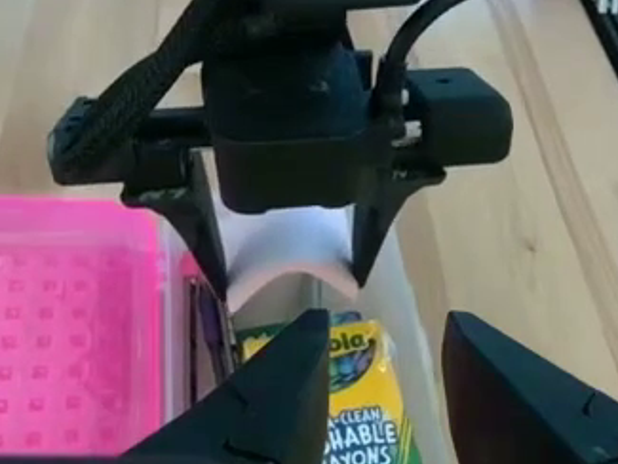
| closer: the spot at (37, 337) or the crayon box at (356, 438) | the crayon box at (356, 438) |
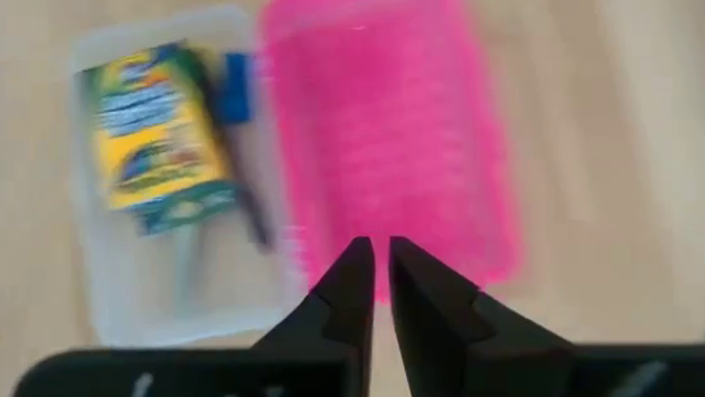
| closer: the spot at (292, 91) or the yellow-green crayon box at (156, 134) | the yellow-green crayon box at (156, 134) |
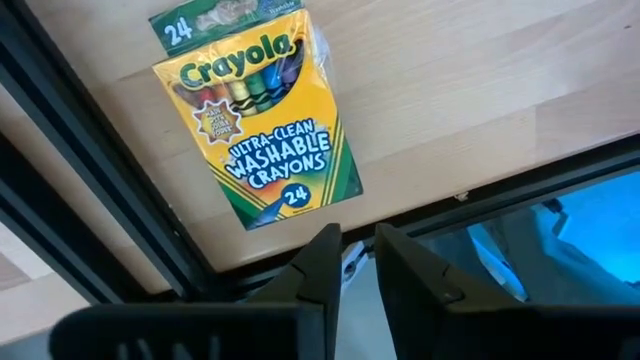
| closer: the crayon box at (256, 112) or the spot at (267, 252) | the crayon box at (256, 112) |
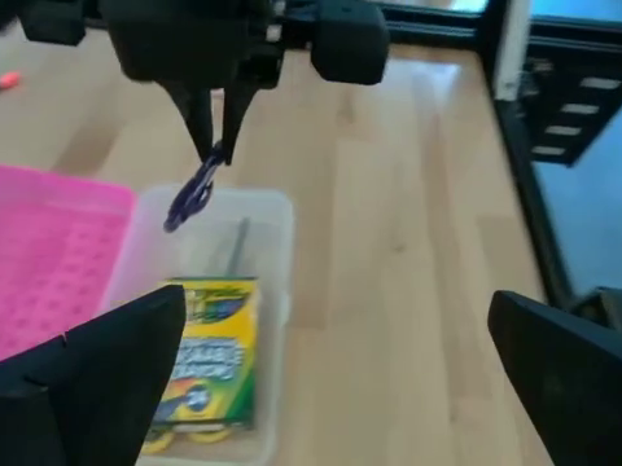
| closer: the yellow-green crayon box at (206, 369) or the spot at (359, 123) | the yellow-green crayon box at (206, 369) |
